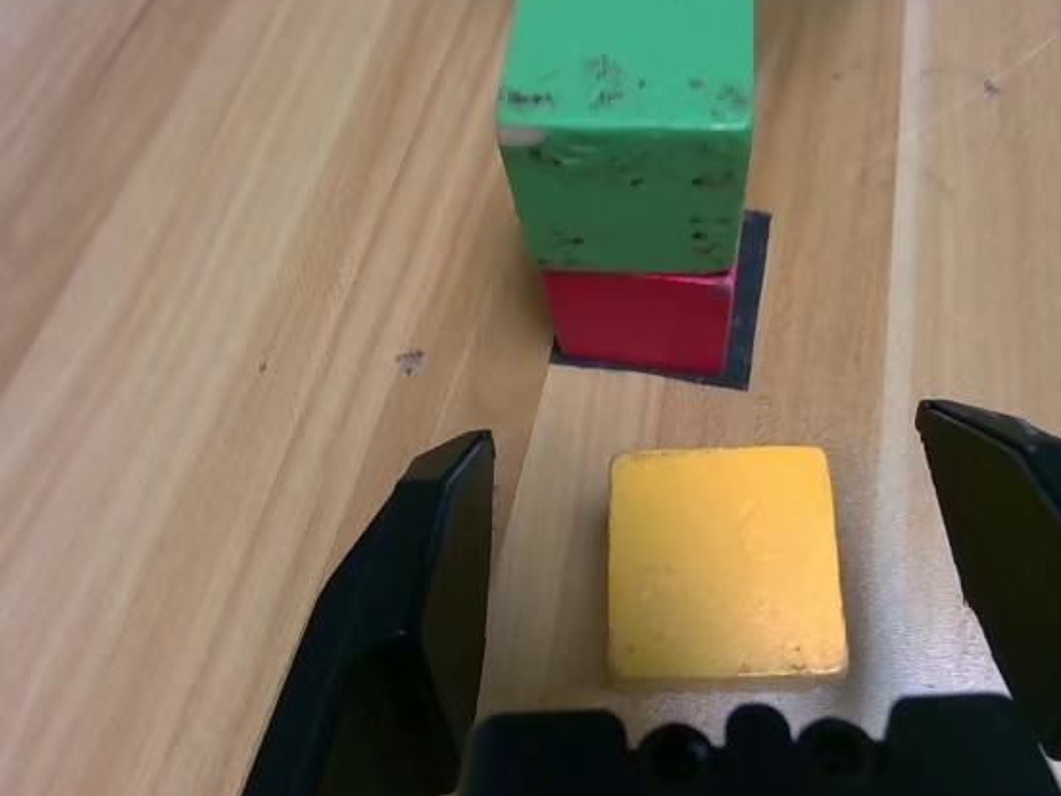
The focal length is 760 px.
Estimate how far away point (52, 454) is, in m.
0.185
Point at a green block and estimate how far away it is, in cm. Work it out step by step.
Location: (629, 81)
Edges: (498, 113), (752, 113)
Span in pixels = 752 - 498 = 254 px
Real span ≈ 4.1 cm
Depth = focal length * real span / span in pixels = 760 * 4.1 / 254 = 12.3 cm
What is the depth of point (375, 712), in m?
0.077
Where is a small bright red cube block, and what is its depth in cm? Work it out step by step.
Location: (635, 320)
Edges: (555, 324), (730, 320)
Span in pixels = sqrt((730 - 555)^2 + (324 - 320)^2) = 175 px
Real span ≈ 4.1 cm
Depth = focal length * real span / span in pixels = 760 * 4.1 / 175 = 17.8 cm
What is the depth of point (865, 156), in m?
0.215
